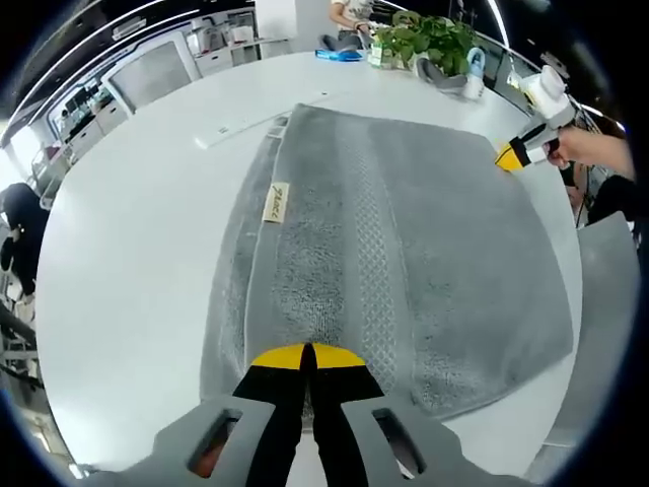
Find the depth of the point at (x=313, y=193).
Maybe 17.1cm.

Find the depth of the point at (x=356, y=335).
Maybe 11.6cm.

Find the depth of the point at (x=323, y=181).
Maybe 17.8cm.

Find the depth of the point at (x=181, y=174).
Maybe 21.3cm.

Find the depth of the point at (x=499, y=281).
Maybe 12.7cm.

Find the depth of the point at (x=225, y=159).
Maybe 22.0cm.

